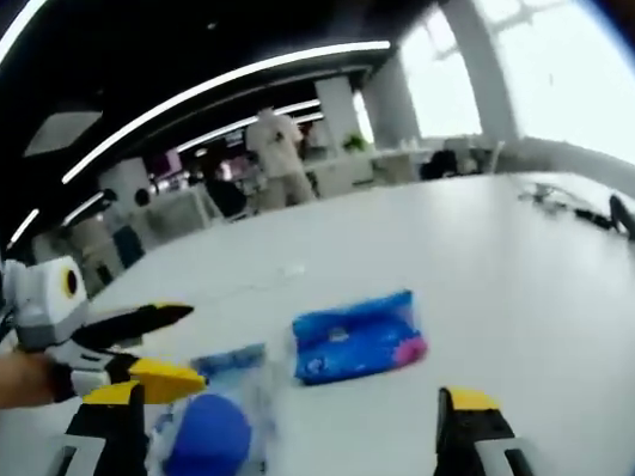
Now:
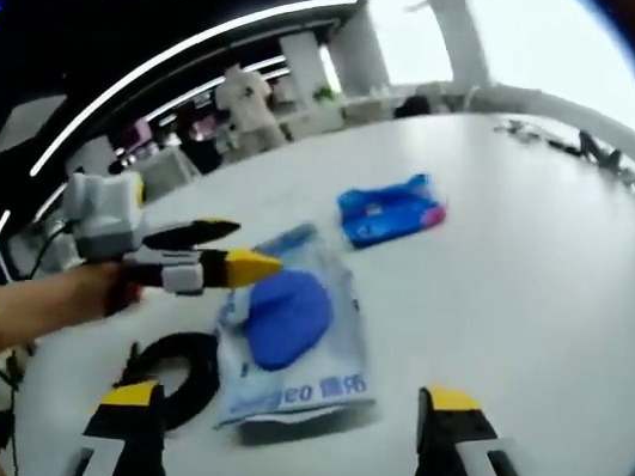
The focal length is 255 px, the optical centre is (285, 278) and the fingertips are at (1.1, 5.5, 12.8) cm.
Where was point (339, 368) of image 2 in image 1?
out of view
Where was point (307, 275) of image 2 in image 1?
[237, 408]
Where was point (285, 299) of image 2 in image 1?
[209, 430]
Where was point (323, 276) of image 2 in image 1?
[253, 413]
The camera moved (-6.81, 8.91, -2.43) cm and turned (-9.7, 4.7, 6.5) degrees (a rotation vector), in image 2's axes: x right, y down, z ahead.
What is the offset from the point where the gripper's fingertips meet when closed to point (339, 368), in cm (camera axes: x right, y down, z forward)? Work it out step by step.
Same point in image 1: out of view, so can't triangulate
Estimated depth ~ 15.8 cm
Right of the camera ~ 3.6 cm
Down from the camera ~ 6.0 cm
From the fingertips = (right, down, depth) - fingertips = (3.6, 6.0, 15.8) - (1.1, 5.5, 12.8) = (2.5, 0.5, 3.0) cm
Would closing now pinch that exact spot? no
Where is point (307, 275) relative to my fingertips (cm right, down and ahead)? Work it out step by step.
Same point in image 1: (237, 408)
Lens distortion: too large to triangulate
Estimated depth ~ 23.8 cm
Right of the camera = (x - centre x) * depth / focal length = (307 - 285) * 23.8 / 255 = 2.1 cm
Down from the camera = (y - centre y) * depth / focal length = (275 - 278) * 23.8 / 255 = -0.3 cm
From the fingertips = (right, down, depth) - fingertips = (2.1, -0.3, 23.8) - (1.1, 5.5, 12.8) = (1.0, -5.8, 11.0) cm
Would closing now pinch that exact spot? no
